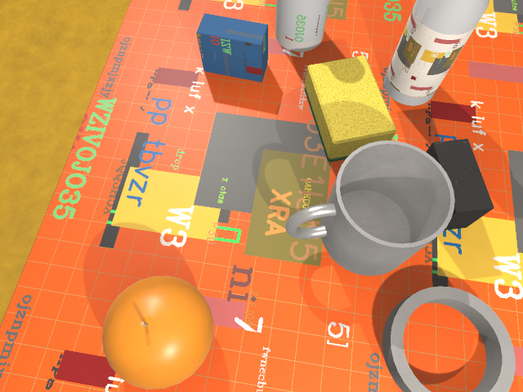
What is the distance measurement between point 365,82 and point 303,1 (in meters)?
0.103

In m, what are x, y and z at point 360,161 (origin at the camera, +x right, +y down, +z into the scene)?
(0.082, -0.029, 0.328)

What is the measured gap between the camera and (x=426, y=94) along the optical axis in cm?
41.8

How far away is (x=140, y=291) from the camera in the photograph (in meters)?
0.287

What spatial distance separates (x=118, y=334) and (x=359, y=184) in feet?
0.789

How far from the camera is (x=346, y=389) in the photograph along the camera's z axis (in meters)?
0.323

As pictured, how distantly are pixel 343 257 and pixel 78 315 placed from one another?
236 mm

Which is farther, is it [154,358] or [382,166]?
[382,166]

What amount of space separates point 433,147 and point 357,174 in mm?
73

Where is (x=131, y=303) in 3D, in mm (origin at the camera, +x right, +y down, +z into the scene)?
(-92, 76, 282)

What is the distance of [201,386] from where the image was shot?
325mm

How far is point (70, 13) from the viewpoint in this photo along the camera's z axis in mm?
1597

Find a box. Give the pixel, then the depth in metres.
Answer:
(233, 46), 0.407 metres

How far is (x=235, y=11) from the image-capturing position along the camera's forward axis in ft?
1.611

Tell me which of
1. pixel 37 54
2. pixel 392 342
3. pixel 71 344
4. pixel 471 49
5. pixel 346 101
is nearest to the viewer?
pixel 392 342

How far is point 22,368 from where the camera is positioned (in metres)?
0.331

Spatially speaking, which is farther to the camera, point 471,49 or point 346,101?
point 471,49

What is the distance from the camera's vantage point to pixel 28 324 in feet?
1.133
